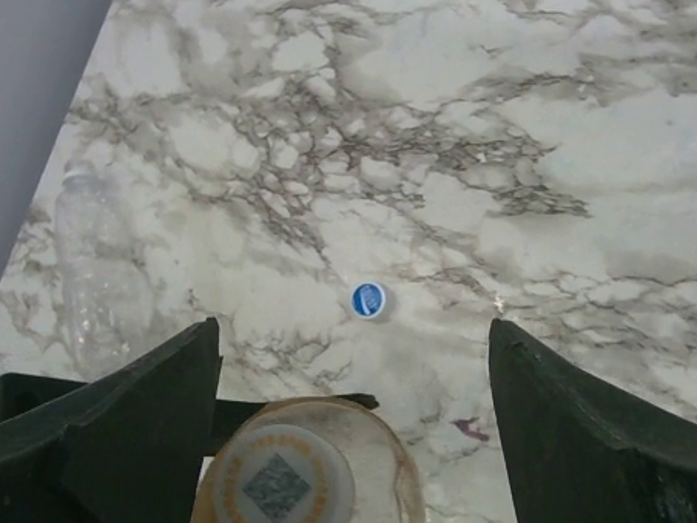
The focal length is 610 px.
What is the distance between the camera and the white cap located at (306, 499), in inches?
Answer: 5.4
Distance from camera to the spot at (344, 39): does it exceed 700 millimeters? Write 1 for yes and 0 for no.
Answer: 0
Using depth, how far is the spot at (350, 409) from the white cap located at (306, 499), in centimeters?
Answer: 5.2
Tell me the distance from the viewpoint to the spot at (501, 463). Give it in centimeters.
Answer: 40.8
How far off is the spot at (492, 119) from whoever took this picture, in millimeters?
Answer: 457
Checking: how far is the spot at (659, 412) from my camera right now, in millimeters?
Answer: 85
